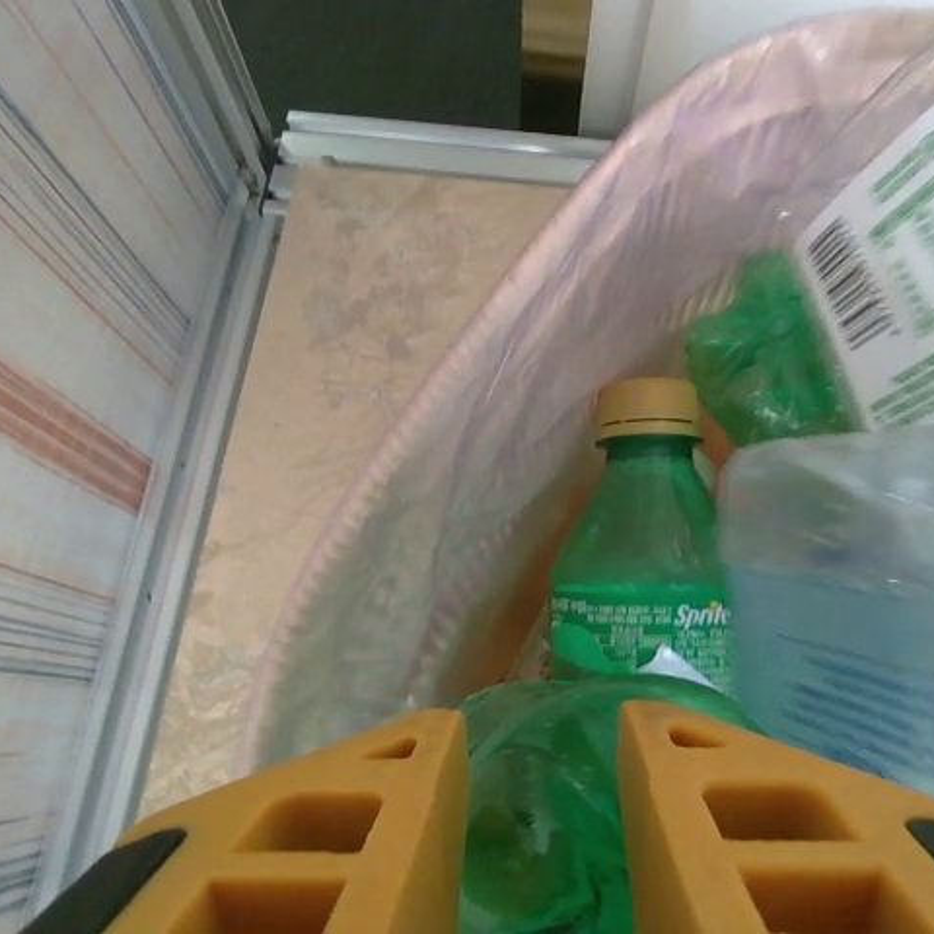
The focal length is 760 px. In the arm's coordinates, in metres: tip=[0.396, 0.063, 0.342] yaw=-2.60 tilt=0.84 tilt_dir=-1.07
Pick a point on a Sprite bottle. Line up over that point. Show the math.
Sprite bottle: at (641, 565)
Where the gripper would land: (513, 758)
Offset right in the picture ≈ 0.027 m
Offset up in the picture ≈ 0.041 m
Picture right, in the arm's axes = (cos(yaw), sin(yaw)) = (cos(-2.60), sin(-2.60)) = (-0.857, -0.516)
Picture up, in the arm's axes = (-sin(yaw), cos(yaw)) = (0.516, -0.857)
Move = offset right * picture right + offset up * picture up = 0.027 * (-0.857, -0.516) + 0.041 * (0.516, -0.857) = (-0.002, -0.049) m
Target = tip + move = (0.396, 0.063) + (-0.002, -0.049) = (0.394, 0.014) m
Distance to move = sqrt((-0.002)^2 + (-0.049)^2) = 0.049 m
Lined up before the move (within 0.02 m)? 0.049 >= 0.02, so no
